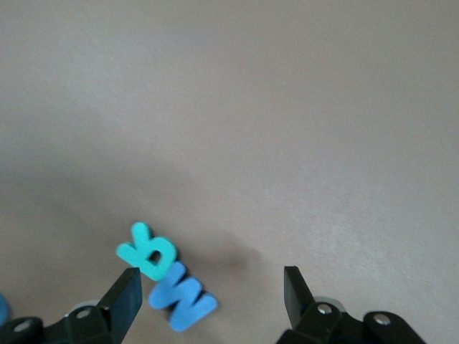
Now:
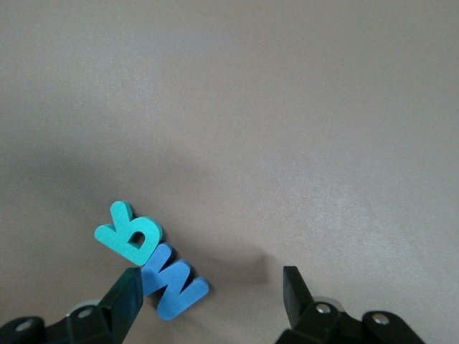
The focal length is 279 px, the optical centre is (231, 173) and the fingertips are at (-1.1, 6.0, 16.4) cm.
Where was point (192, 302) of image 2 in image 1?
[202, 315]
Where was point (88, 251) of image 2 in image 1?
[109, 267]
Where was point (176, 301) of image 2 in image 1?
[188, 314]
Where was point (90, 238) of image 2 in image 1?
[111, 254]
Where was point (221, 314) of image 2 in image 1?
[228, 327]
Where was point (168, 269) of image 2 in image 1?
[181, 285]
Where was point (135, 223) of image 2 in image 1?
[154, 242]
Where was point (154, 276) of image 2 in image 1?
[168, 291]
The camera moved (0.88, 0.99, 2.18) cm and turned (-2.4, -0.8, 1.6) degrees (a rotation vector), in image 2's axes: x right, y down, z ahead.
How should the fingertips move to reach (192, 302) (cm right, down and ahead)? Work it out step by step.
In image 1: (202, 315)
Lens distortion: small
Corrected for the turn = (202, 315) rotated by (2.4, 0.8, -1.6) degrees = (210, 301)
Shift in x = 210 − 192 = 18 px
Pixels from centre = 210 − 231 = -21 px
Depth = (focal length × move right − pixels from centre × move ahead) ÷ shift = (279 × 0.88 − (-21) × 2.18) ÷ 18 = (245.52 − (-45.78)) ÷ 18 = 291.3 ÷ 18 = 16.2 cm
Right of the camera = (x − centre x) × depth ÷ focal length = (192 − 231) × 16.2 ÷ 279 = -2.3 cm
Down from the camera = (y − centre y) × depth ÷ focal length = (302 − 173) × 16.2 ÷ 279 = 7.5 cm
Offset = (right, down, depth) − fingertips = (-2.3, 7.5, 16.2) − (-1.1, 6.0, 16.4) = (-1.2, 1.5, -0.2) cm
If I closed now, would that point be between the fingertips? maybe
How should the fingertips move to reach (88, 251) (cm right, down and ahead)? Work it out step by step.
In image 1: (109, 267)
Lens distortion: small
Corrected for the turn = (109, 267) rotated by (2.4, 0.8, -1.6) degrees = (118, 257)
Shift in x = 118 − 88 = 30 px
Pixels from centre = 118 − 231 = -113 px
Depth = (focal length × move right − pixels from centre × move ahead) ÷ shift = (279 × 0.88 − (-113) × 2.18) ÷ 30 = (245.52 − (-246.34)) ÷ 30 = 491.86 ÷ 30 = 16.4 cm
Right of the camera = (x − centre x) × depth ÷ focal length = (88 − 231) × 16.4 ÷ 279 = -8.4 cm
Down from the camera = (y − centre y) × depth ÷ focal length = (251 − 173) × 16.4 ÷ 279 = 4.6 cm
Offset = (right, down, depth) − fingertips = (-8.4, 4.6, 16.4) − (-1.1, 6.0, 16.4) = (-7.3, -1.4, 0.0) cm
If I closed now, would that point be between the fingertips? no
